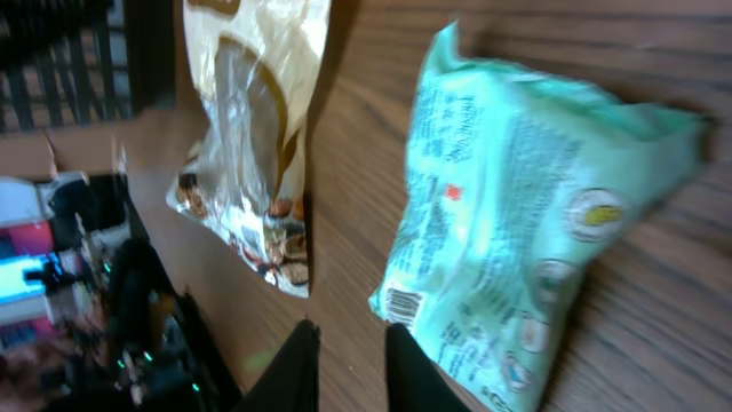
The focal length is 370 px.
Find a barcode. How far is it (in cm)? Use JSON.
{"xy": [403, 301], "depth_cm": 14.6}
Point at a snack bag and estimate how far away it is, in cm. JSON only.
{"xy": [542, 161], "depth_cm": 9.2}
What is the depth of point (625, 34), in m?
0.10
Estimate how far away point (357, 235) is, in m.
0.20
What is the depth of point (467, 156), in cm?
11.2
